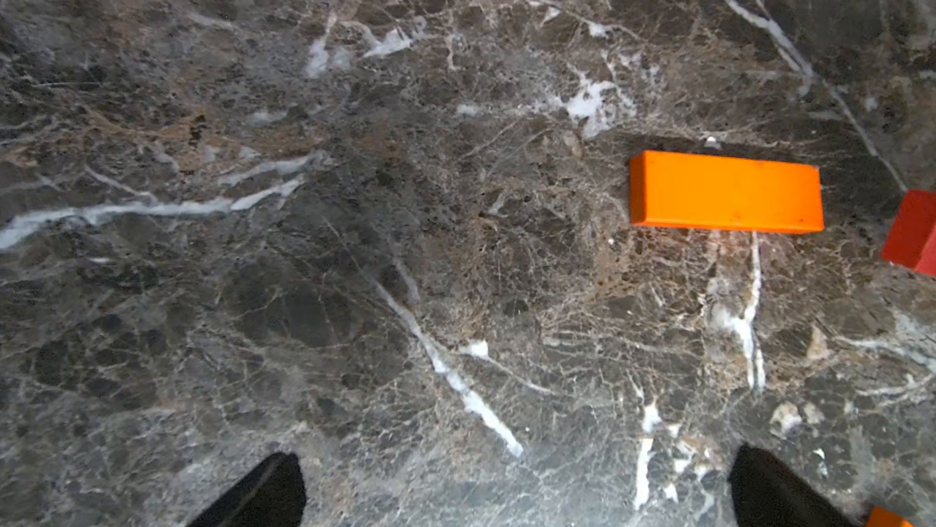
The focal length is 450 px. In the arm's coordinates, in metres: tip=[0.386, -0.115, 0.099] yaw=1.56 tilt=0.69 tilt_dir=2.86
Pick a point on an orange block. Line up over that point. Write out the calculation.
Orange block: pixel (691, 191)
Where the gripper would land: (466, 397)
Offset right in the picture ≈ 0.093 m
Offset up in the picture ≈ 0.077 m
Picture right, in the arm's axes = (cos(yaw), sin(yaw)) = (cos(1.56), sin(1.56)) = (0.011, 1.000)
Picture up, in the arm's axes = (-sin(yaw), cos(yaw)) = (-1.000, 0.011)
Move = offset right × picture right + offset up × picture up = 0.093 × (0.011, 1.000) + 0.077 × (-1.000, 0.011) = (-0.076, 0.094) m
Target = tip + move = (0.386, -0.115) + (-0.076, 0.094) = (0.310, -0.021) m
Distance to move = √((-0.076)² + 0.094²) = 0.121 m
Lined up before the move (within 0.02 m)? 0.121 ≥ 0.02, so no
